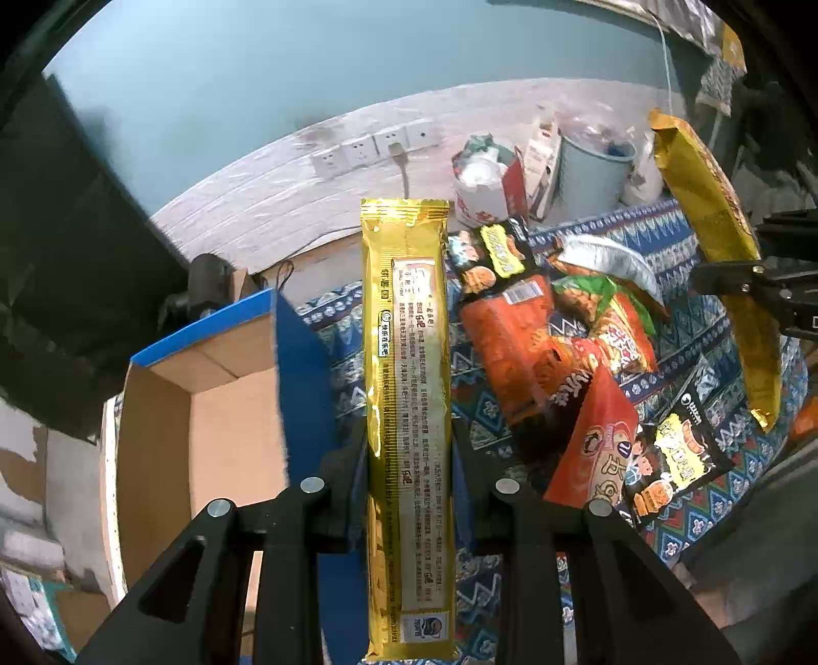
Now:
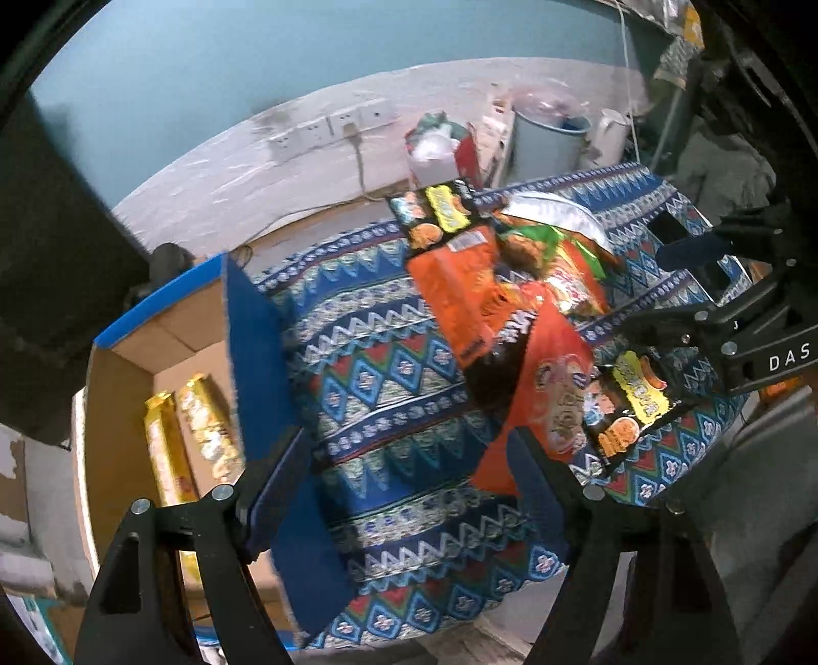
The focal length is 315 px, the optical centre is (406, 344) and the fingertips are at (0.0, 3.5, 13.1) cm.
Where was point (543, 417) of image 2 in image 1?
[586, 484]
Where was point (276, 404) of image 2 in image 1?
[321, 443]
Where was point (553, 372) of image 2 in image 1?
[600, 440]
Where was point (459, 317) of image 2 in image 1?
[512, 374]
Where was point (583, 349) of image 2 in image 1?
[631, 414]
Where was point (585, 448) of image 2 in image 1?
[620, 505]
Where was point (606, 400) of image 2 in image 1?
[645, 462]
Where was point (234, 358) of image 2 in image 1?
[282, 399]
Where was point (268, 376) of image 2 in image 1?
[313, 415]
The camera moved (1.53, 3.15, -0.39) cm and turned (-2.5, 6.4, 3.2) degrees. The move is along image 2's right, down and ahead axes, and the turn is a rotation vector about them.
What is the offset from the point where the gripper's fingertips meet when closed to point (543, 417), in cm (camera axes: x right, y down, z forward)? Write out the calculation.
In image 1: (586, 484)
Lens distortion: too large to triangulate
Depth ≈ 19.3 cm
Right of the camera ≈ 9.2 cm
Down from the camera ≈ 4.9 cm
Offset = (right, down, depth) − fingertips = (9.2, 4.9, 19.3) − (0.0, 3.5, 13.1) = (9.2, 1.4, 6.2) cm
Between the fingers? no
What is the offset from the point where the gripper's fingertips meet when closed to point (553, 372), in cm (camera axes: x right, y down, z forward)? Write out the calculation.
In image 1: (600, 440)
Lens distortion: too large to triangulate
Depth ≈ 20.1 cm
Right of the camera ≈ 10.2 cm
Down from the camera ≈ 2.0 cm
Offset = (right, down, depth) − fingertips = (10.2, 2.0, 20.1) − (0.0, 3.5, 13.1) = (10.2, -1.5, 7.0) cm
Between the fingers? no
